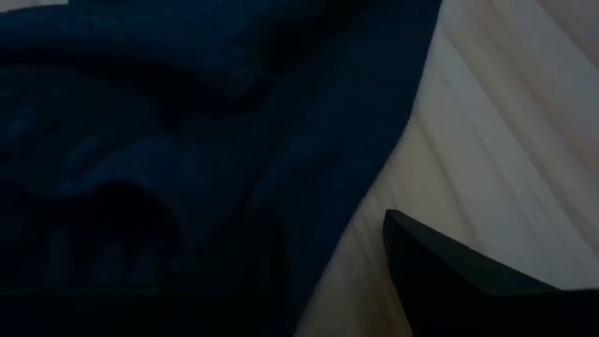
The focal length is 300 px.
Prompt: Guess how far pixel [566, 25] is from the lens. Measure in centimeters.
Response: 15.4 cm

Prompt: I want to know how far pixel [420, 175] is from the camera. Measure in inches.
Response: 4.7 in

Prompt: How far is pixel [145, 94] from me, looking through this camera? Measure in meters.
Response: 0.125 m

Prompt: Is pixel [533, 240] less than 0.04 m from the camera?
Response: no

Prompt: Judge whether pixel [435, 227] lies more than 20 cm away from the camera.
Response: no

